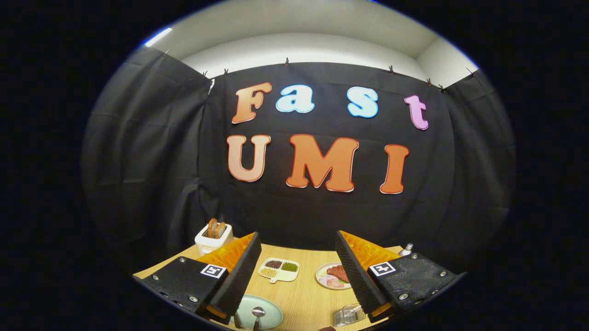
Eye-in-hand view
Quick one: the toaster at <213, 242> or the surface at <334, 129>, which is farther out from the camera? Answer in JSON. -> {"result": "surface at <334, 129>"}
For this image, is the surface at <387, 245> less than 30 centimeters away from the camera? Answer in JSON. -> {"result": false}
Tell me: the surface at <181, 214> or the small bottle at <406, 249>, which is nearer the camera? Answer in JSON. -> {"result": "small bottle at <406, 249>"}
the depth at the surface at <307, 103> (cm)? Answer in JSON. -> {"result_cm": 80.2}
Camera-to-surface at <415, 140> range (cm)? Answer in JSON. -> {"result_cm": 67.9}
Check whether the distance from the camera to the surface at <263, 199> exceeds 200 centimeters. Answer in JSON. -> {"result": false}
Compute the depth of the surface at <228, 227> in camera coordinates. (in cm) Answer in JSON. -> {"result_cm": 60.6}
